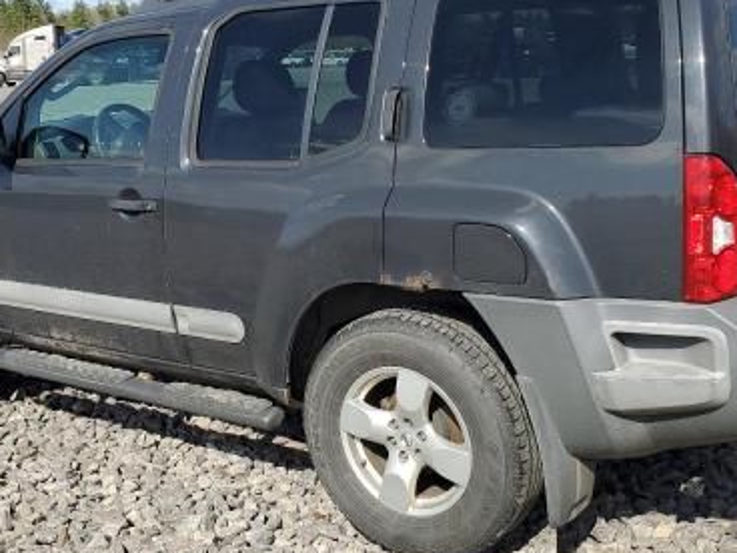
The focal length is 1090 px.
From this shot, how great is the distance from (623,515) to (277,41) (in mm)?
2179

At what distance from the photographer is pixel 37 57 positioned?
4420 centimetres

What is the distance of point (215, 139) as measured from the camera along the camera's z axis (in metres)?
4.15

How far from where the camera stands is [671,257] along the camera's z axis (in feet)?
10.4

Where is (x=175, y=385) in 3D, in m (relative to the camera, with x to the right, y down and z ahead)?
(-0.78, 0.44, 4.39)

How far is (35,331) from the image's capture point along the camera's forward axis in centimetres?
477

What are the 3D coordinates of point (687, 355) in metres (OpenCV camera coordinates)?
(0.93, 0.23, 3.21)

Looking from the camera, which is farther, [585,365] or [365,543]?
[365,543]

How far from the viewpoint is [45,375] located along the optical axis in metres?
4.65

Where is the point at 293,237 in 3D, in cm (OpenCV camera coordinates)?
(-26, -14, 380)

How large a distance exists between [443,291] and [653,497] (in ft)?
4.26

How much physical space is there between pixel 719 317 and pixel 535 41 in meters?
1.03

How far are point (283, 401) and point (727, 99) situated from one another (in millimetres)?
1887

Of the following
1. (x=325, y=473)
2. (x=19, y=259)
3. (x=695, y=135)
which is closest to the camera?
(x=695, y=135)

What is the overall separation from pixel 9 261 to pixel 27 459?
33.9 inches

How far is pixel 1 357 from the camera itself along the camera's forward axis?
4.81m

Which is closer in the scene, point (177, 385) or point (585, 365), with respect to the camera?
point (585, 365)

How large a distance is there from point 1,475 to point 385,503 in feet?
5.75

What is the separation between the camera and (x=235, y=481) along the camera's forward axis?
14.5ft

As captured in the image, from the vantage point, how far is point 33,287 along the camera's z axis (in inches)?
184

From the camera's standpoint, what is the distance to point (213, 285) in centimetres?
409

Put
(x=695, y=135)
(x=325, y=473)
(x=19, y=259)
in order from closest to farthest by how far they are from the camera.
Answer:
(x=695, y=135), (x=325, y=473), (x=19, y=259)

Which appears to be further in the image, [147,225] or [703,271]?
[147,225]
